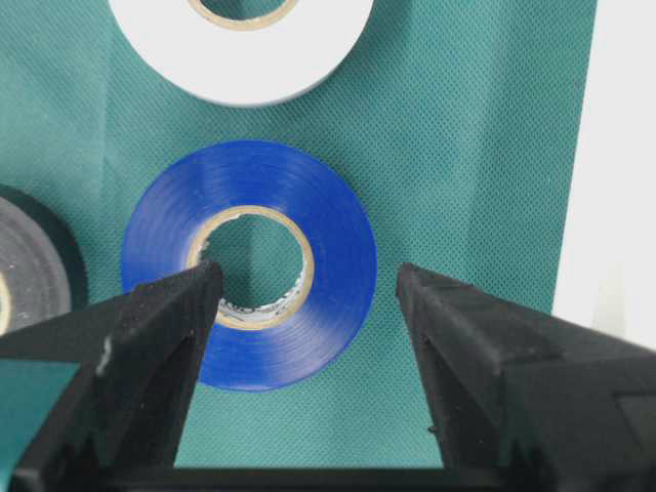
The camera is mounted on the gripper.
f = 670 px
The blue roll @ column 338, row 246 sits 198 mm from the camera.
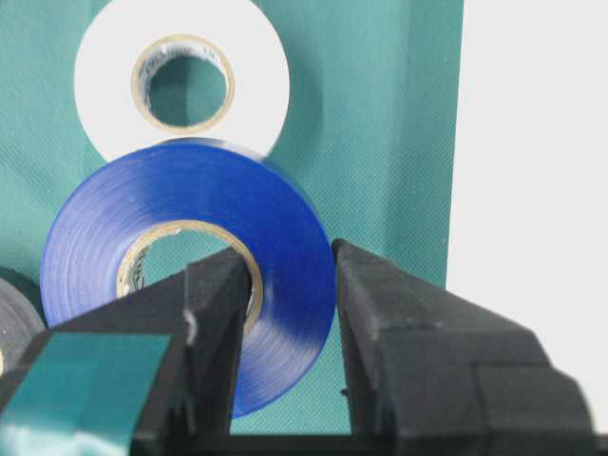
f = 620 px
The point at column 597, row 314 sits 245 mm from the camera.
